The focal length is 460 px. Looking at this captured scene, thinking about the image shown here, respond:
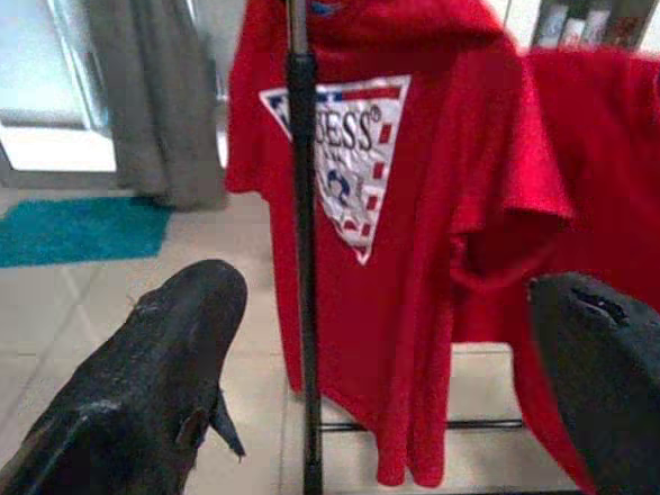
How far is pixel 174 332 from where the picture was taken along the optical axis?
0.070 m

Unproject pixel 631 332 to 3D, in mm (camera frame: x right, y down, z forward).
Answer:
(47, 13, 70)

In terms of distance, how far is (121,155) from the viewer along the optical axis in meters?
1.262

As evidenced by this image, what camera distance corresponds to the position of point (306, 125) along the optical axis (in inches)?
17.56

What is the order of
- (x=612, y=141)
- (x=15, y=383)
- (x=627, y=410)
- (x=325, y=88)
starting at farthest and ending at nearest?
(x=15, y=383), (x=325, y=88), (x=612, y=141), (x=627, y=410)

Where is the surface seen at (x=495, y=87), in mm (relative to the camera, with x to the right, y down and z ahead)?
(119, -116, 325)

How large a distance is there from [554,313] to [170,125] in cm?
128.9

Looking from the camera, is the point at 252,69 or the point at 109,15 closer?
the point at 252,69

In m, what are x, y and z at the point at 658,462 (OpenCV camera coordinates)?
(0.045, 0.029, 0.060)

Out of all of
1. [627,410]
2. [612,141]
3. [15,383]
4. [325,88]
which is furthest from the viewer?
[15,383]

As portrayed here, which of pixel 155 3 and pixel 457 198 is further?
pixel 155 3

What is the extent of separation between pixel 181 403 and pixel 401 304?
0.434 meters

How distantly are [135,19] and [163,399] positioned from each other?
124.3cm

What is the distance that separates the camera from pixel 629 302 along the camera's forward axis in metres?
0.077

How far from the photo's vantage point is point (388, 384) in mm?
577

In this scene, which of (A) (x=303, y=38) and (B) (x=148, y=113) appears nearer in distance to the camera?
(A) (x=303, y=38)

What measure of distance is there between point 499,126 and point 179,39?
1.021 metres

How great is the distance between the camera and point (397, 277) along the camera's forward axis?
0.501 m

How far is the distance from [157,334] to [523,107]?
1.024ft

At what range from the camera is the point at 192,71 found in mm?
1179

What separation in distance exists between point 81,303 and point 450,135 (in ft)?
3.525

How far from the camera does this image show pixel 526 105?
311mm

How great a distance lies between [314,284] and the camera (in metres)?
0.586
